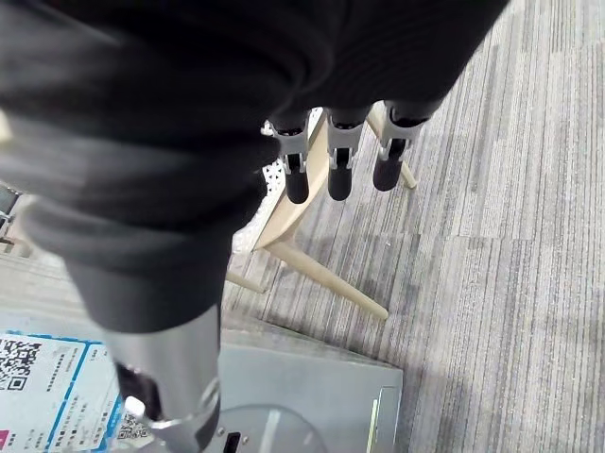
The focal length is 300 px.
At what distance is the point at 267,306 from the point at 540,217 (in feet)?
2.229

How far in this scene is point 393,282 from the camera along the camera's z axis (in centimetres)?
69.9

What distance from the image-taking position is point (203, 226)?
5.1 cm

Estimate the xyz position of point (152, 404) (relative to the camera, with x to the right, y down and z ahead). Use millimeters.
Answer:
(-30, 36, 66)

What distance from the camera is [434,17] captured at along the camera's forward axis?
61 millimetres

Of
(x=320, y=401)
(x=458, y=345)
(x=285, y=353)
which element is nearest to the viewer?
(x=285, y=353)

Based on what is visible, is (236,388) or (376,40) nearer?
(376,40)

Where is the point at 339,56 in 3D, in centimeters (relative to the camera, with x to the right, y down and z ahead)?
(1.1, -4.1, 6.6)

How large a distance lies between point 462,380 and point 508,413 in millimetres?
77

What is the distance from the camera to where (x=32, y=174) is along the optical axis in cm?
4.6

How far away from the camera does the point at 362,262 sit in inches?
30.25

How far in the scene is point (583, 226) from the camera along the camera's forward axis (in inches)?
21.53

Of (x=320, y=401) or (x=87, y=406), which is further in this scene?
(x=320, y=401)

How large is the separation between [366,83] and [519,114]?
859mm

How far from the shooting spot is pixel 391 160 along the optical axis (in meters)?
0.147

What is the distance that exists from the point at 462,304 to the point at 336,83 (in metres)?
0.646

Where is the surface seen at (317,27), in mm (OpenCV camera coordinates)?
(5, -35, 49)

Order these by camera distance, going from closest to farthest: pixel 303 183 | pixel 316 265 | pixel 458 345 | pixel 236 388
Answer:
pixel 303 183 → pixel 236 388 → pixel 316 265 → pixel 458 345

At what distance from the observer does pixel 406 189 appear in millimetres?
789

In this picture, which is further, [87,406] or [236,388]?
[236,388]

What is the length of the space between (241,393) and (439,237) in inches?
23.11

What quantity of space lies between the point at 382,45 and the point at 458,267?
672mm

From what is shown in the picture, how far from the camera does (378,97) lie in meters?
0.084
